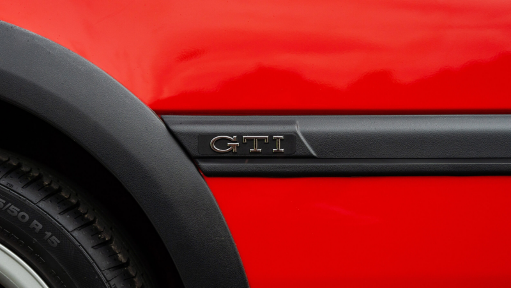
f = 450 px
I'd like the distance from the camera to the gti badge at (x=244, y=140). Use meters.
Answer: 0.57 m
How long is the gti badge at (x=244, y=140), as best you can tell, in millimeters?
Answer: 93 mm
